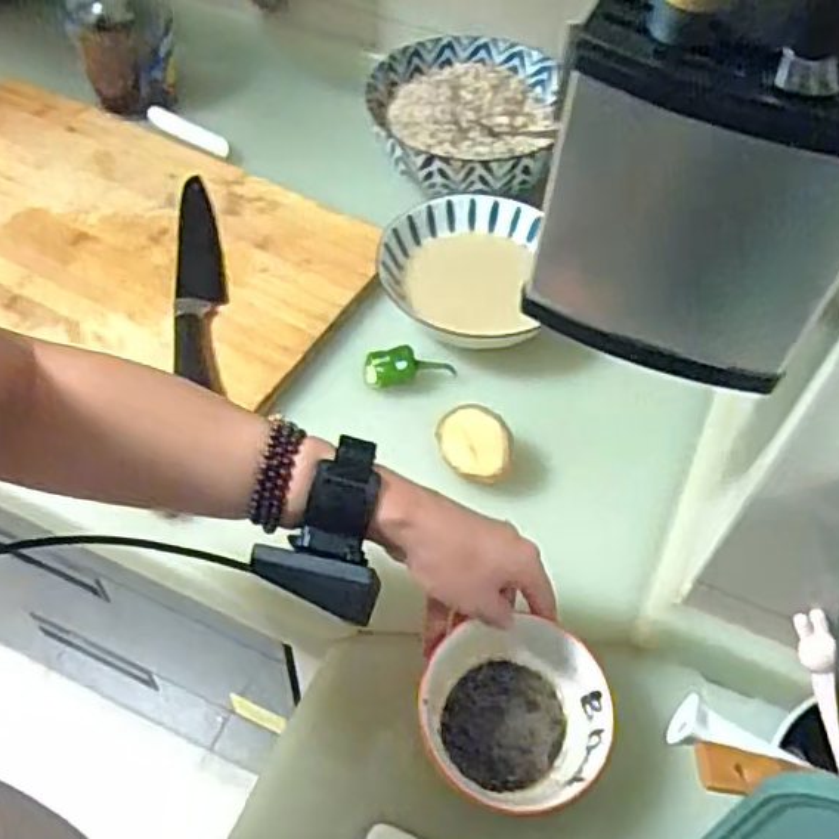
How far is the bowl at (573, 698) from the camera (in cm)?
52.5
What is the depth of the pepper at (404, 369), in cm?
72.4
